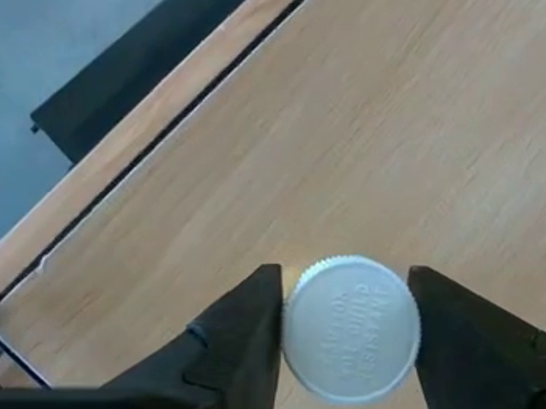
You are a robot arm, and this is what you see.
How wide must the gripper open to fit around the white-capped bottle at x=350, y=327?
Approx. 2.5 cm
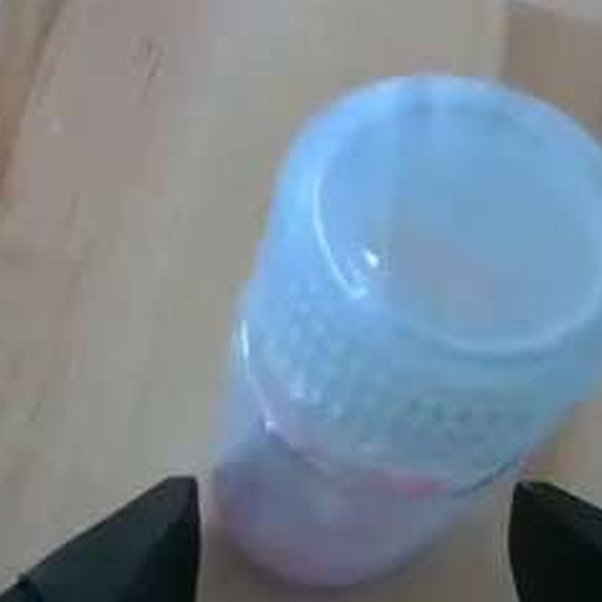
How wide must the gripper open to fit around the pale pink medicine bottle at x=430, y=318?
Approx. 3.1 cm
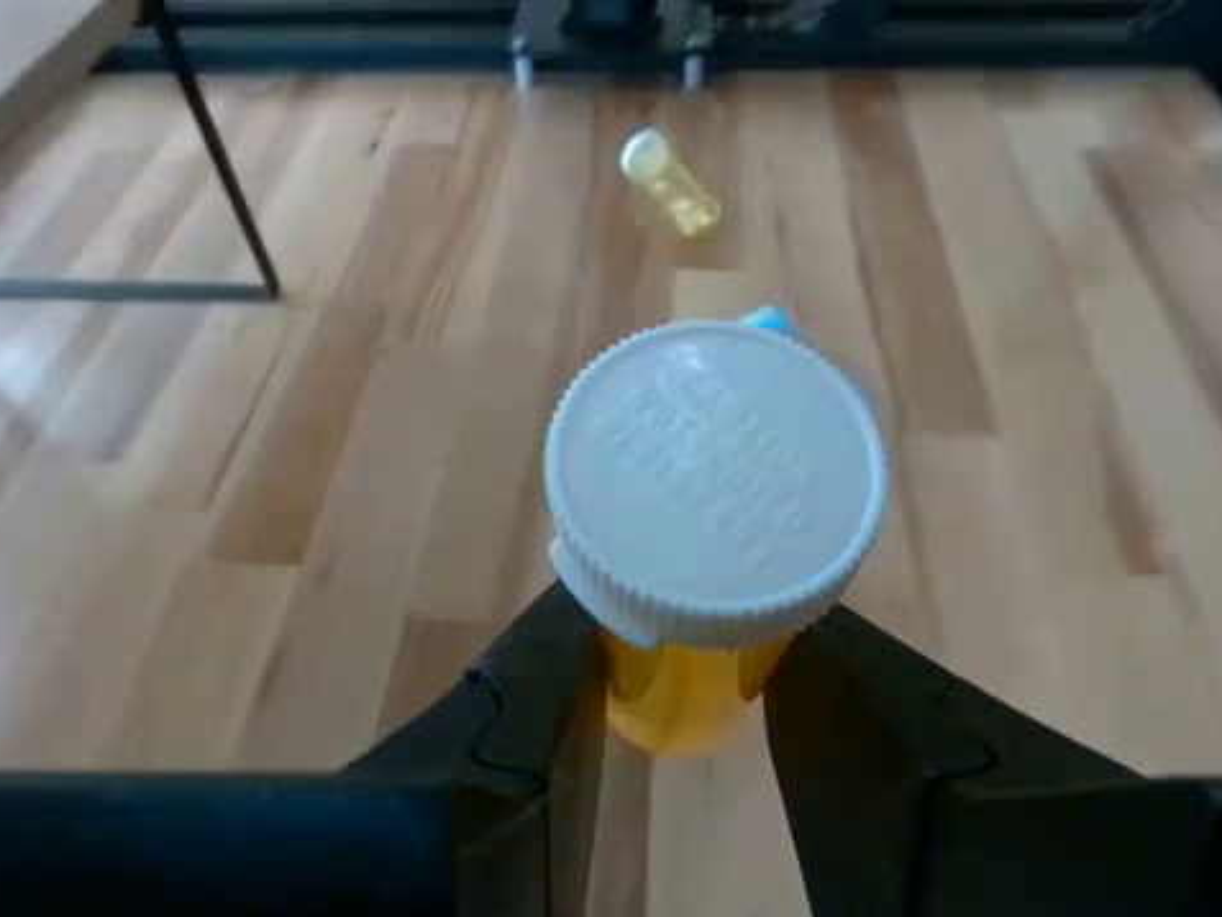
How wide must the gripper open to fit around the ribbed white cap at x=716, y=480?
Approx. 2.6 cm
